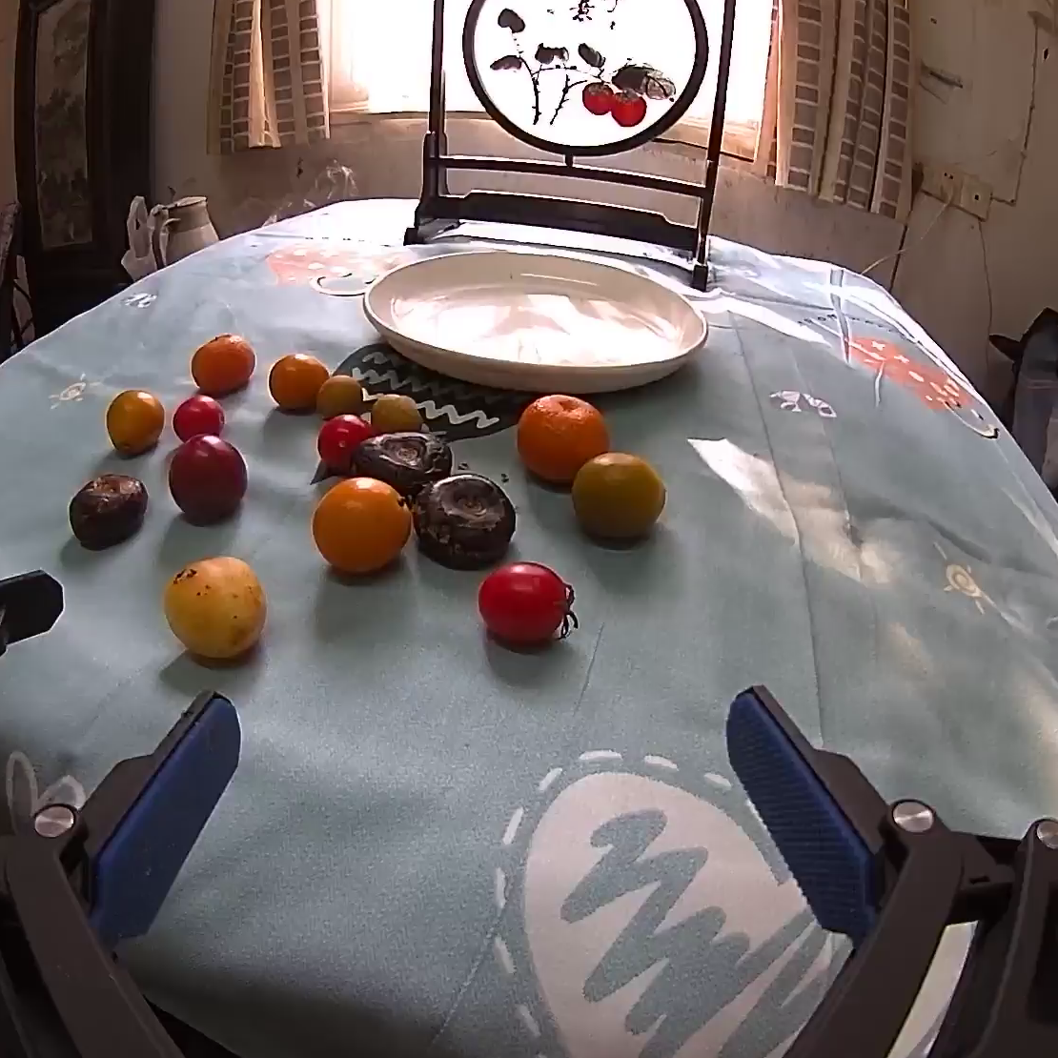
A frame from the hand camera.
Question: Which of the yellow fruit @ x=215, y=607 or the red tomato @ x=525, y=604 would a right-to-left scan of the image pass over second?
Answer: the yellow fruit

Question: Imagine wiping the image blank with a sideways stroke beginning at the left border. Does the yellow fruit @ x=215, y=607 vanish ahead of the centre point?
Answer: yes

